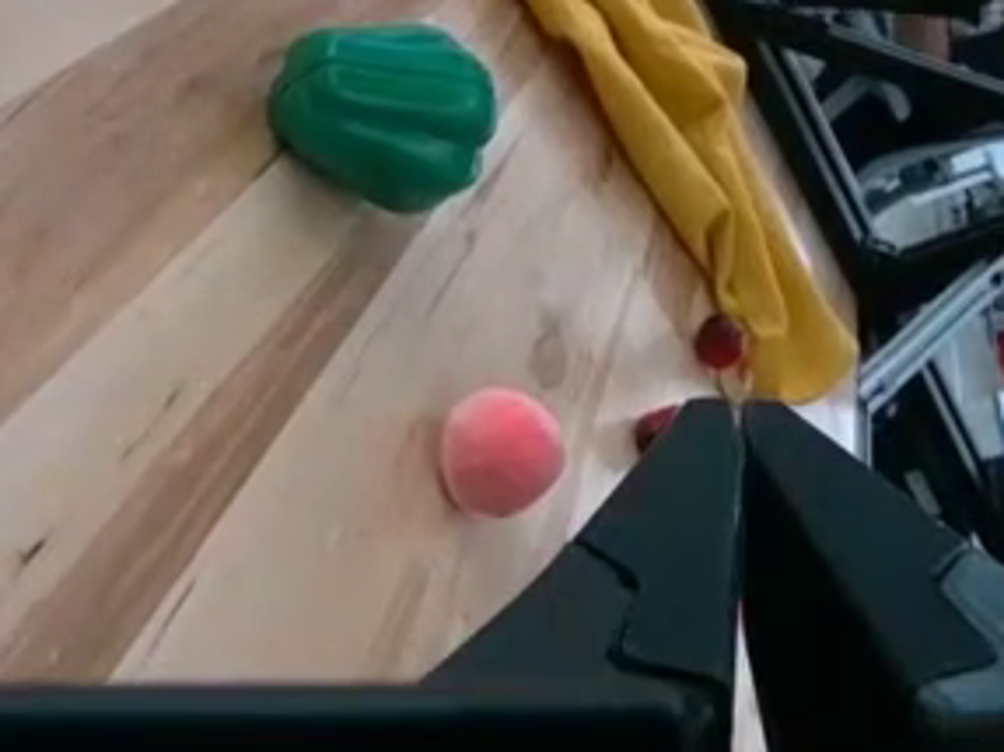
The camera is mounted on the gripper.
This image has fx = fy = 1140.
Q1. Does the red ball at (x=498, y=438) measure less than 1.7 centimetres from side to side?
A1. no

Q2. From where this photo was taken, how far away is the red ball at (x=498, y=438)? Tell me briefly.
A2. The estimated depth of the red ball at (x=498, y=438) from the camera is 30.2 centimetres.

